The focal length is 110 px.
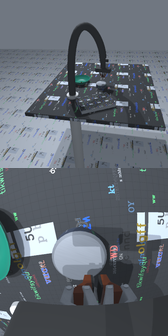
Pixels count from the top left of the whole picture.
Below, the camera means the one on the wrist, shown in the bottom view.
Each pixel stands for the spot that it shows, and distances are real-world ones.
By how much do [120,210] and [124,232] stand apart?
0.040 metres

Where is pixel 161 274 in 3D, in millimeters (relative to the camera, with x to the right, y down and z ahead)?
(196, 58, 237)

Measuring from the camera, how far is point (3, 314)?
0.298m

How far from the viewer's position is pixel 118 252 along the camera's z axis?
206 millimetres

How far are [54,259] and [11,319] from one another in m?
0.122

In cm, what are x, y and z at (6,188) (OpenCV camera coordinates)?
(-13.6, -11.2, 14.4)

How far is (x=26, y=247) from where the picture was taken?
19.4cm

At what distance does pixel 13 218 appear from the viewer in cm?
16.9

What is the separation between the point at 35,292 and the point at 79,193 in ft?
0.768

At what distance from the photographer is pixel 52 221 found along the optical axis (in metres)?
0.177

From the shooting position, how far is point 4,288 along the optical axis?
23.9 cm

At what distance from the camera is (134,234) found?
19.1 centimetres

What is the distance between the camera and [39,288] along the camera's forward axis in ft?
0.781

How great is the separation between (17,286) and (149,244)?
31.2cm

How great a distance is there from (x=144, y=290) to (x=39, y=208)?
299mm

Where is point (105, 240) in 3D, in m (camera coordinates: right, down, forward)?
(0.037, -0.020, 0.195)

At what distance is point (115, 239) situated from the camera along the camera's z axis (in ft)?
0.637
